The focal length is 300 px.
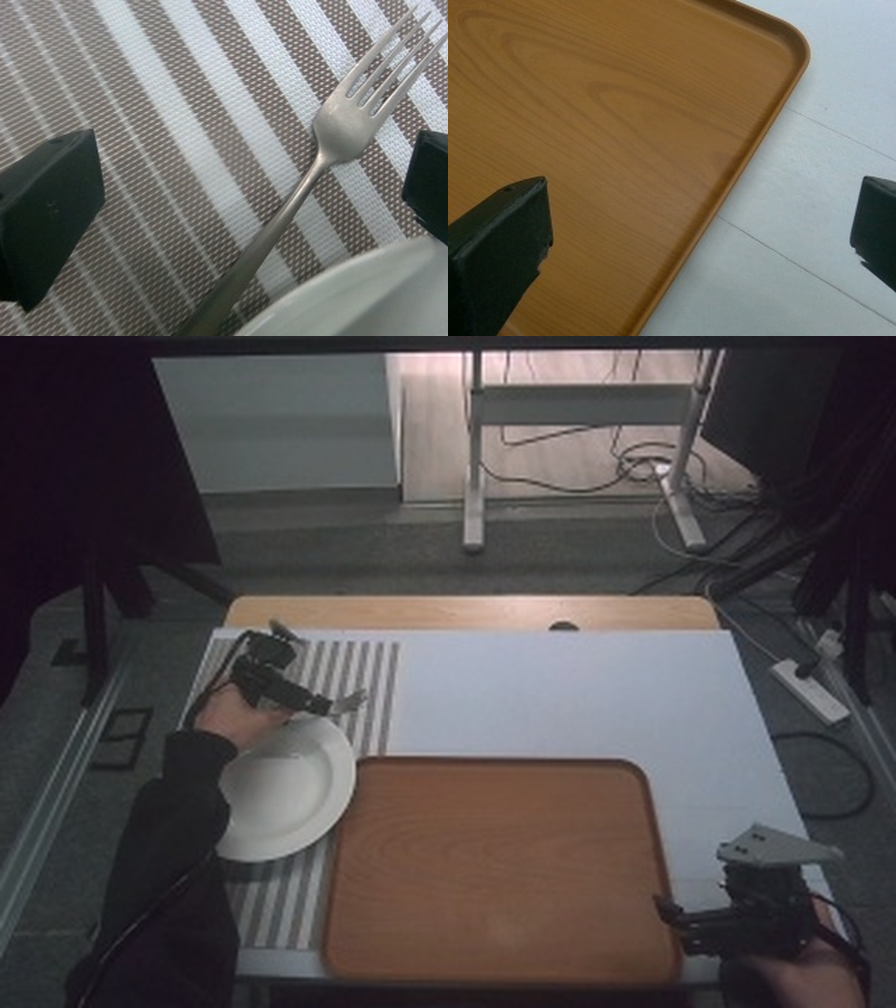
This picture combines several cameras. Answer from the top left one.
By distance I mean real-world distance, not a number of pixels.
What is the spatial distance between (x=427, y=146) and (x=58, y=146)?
0.094 m

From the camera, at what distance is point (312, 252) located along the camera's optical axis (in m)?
0.112

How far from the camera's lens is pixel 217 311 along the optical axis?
0.105 meters

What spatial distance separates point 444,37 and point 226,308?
14.1 cm

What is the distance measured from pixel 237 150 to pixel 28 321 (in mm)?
92

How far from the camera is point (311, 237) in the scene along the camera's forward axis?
11.2 centimetres

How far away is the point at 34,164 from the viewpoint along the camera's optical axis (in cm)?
6.7

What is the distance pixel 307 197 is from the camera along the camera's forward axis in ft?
0.374

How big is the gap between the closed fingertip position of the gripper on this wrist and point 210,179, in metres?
0.017

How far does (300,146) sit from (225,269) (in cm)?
5.4

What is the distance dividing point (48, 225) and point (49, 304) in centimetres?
5.5

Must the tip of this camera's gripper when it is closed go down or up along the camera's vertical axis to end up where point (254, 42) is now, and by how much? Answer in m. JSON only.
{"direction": "up", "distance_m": 0.045}

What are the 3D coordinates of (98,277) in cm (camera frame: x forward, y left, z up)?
(10.7, 4.3, -3.8)

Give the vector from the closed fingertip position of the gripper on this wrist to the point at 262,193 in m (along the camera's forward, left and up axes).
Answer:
(0.006, -0.006, -0.014)

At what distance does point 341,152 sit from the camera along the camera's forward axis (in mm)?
115

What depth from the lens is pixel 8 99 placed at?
0.113 metres

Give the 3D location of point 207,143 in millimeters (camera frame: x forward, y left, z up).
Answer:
(115, 6, 9)

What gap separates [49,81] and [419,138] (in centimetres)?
12.5

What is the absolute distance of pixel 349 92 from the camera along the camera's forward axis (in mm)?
118

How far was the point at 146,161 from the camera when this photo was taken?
0.113 m

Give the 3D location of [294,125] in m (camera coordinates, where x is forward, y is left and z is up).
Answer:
(0.117, -0.027, 0.017)

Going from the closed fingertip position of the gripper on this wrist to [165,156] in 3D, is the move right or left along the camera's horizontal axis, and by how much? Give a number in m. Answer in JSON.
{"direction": "left", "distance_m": 0.030}
